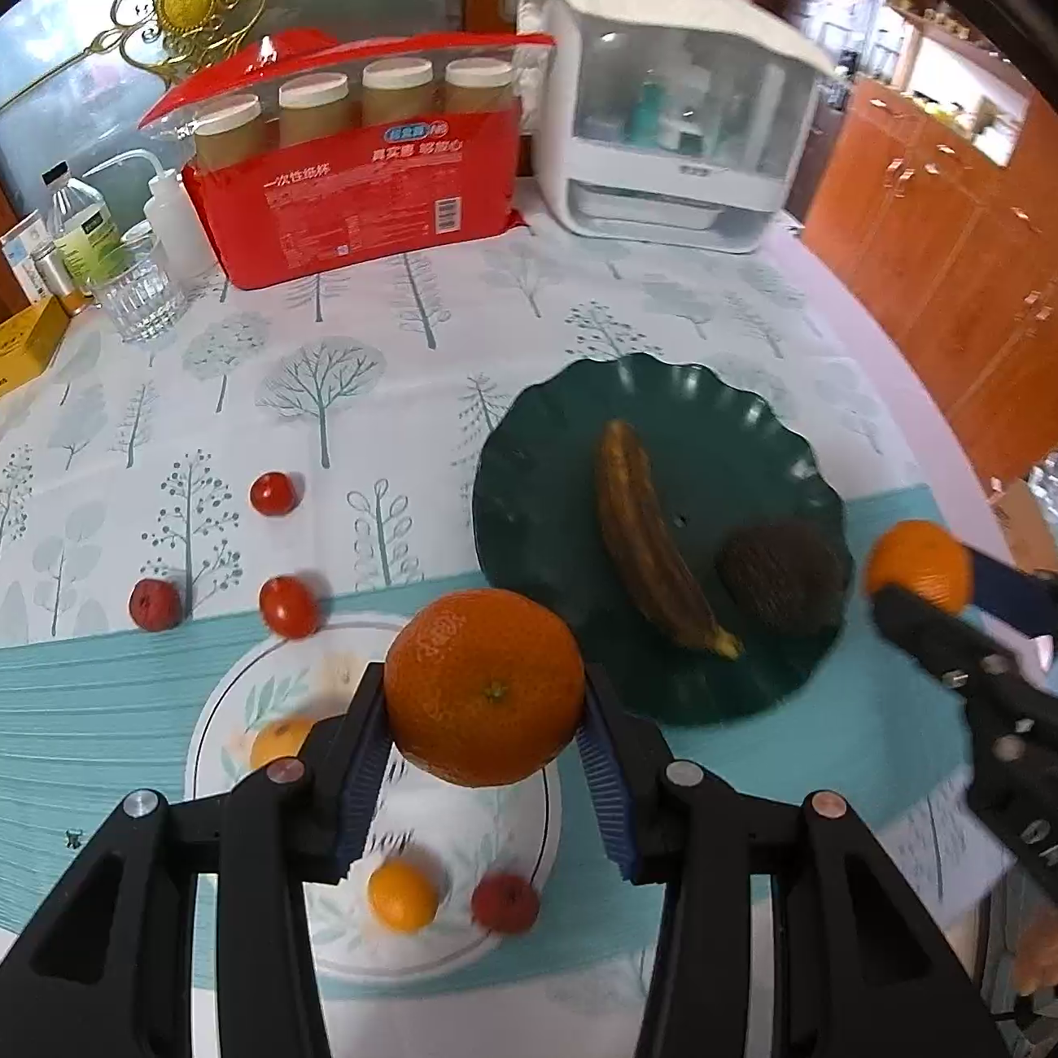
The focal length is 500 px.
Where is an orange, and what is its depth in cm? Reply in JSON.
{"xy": [487, 670], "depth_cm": 9.5}
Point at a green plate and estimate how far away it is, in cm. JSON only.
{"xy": [726, 465], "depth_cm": 29.8}
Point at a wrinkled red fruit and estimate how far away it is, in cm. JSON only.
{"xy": [504, 902], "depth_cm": 18.5}
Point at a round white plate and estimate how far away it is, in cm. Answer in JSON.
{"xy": [460, 832], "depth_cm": 22.1}
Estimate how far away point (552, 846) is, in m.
0.217
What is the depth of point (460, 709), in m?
0.093
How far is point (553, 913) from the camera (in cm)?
20.2
